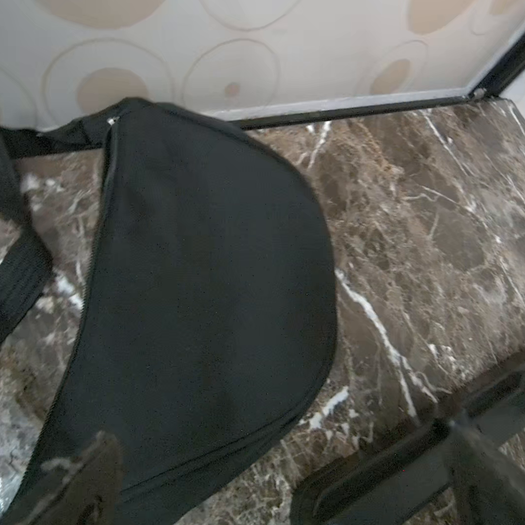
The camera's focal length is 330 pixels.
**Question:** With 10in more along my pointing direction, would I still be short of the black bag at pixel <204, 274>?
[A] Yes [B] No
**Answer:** B

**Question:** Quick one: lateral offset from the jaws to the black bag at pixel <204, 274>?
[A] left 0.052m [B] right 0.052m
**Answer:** A

